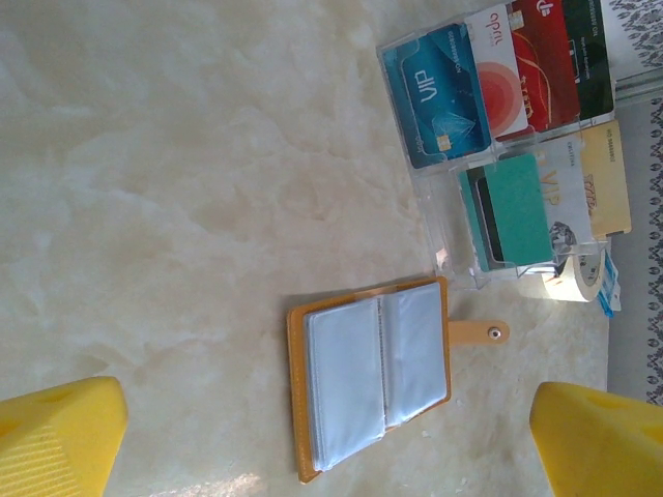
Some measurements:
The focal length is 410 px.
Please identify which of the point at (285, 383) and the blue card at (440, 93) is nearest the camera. The point at (285, 383).
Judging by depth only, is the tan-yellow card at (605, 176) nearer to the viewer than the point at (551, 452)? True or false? False.
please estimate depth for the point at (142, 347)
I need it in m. 0.186m.
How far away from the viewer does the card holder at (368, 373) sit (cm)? 27.0cm.
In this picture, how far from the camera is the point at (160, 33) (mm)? 193mm.
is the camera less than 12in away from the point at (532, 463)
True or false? False.
